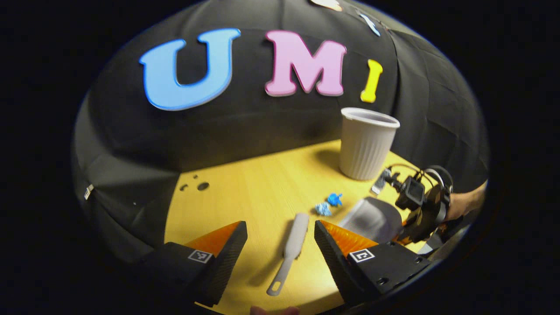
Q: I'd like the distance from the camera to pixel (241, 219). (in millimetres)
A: 332 millimetres
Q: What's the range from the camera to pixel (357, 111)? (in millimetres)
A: 396 millimetres
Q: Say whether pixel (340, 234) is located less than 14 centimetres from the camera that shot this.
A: yes
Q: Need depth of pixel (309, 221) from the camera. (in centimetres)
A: 31.6 centimetres
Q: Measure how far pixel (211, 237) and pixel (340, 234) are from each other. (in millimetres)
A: 115 millimetres
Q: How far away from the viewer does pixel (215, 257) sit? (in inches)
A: 2.6 inches
